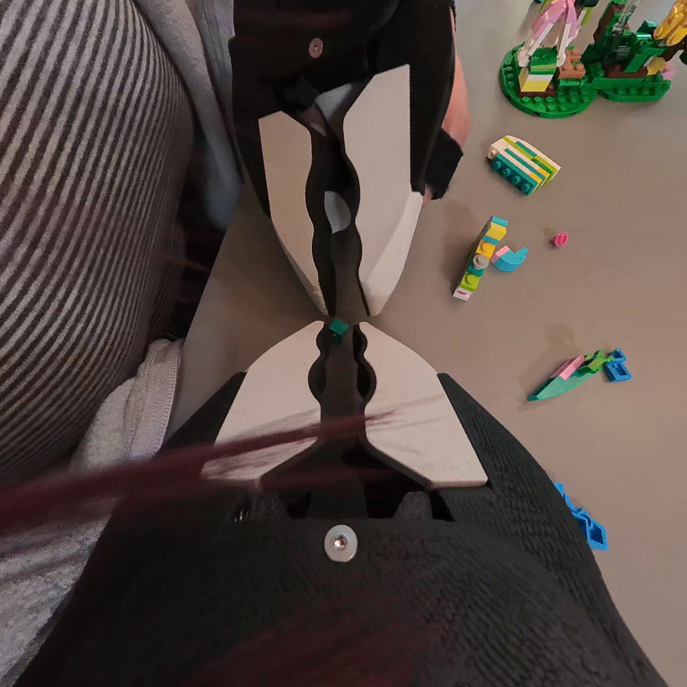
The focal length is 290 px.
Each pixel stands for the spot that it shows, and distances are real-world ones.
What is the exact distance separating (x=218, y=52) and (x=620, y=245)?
0.265 metres

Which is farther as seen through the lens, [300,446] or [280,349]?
[280,349]

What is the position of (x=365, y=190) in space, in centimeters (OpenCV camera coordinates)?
(0.9, -6.1, 11.6)

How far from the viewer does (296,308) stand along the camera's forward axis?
0.165 m

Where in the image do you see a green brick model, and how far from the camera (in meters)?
[580,74], 0.194 meters

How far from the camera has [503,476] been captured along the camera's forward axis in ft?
0.211

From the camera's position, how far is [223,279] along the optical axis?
0.568 ft

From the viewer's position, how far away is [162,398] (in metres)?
0.139

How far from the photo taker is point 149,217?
5.90 inches

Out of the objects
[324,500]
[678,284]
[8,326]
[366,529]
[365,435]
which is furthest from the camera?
[678,284]

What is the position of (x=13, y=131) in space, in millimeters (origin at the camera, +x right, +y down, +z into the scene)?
(-108, -69, 94)

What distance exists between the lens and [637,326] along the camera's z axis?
0.151 m

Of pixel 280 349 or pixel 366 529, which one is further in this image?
pixel 280 349

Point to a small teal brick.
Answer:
(337, 329)

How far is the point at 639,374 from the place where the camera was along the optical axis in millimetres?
143

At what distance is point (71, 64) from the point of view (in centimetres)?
10.8

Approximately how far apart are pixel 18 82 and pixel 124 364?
0.346 feet

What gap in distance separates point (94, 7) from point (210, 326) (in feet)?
0.446

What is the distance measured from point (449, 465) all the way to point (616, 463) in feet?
0.397
